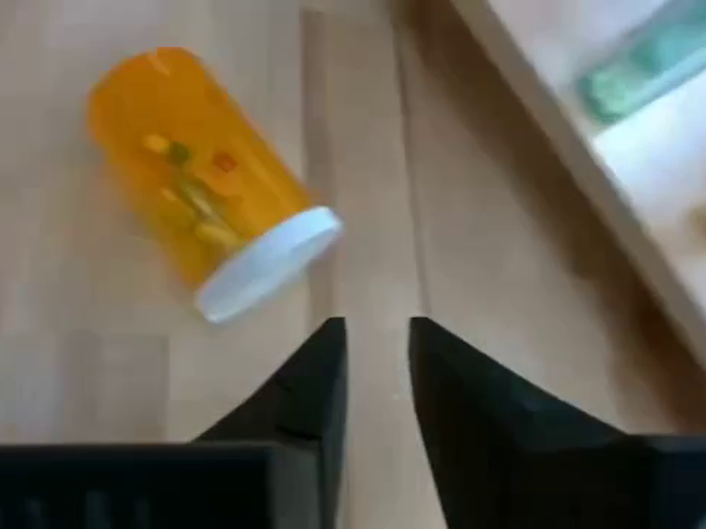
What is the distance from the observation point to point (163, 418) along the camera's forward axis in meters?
0.134

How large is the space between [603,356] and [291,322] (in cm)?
13.8

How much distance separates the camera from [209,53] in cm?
17.3

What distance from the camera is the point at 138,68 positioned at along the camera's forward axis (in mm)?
127

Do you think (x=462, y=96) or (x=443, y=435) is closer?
(x=443, y=435)

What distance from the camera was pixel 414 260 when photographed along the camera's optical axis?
0.182 meters

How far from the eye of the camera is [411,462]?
159 mm

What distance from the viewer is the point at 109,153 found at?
13.1cm

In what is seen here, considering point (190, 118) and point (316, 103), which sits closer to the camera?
point (190, 118)

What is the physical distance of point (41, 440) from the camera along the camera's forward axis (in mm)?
121

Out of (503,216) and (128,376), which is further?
(503,216)

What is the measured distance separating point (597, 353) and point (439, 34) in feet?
0.528

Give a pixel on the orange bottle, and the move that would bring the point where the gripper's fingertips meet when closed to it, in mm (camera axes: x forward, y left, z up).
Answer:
[202,197], offset (10, 46, 35)

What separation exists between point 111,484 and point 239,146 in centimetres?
10.4

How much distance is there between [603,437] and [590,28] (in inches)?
7.44

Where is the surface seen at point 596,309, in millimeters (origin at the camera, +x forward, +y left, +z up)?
(212, -107, -20)

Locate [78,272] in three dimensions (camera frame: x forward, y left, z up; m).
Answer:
(0.136, 0.080, -0.002)

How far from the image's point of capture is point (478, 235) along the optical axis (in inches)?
7.81
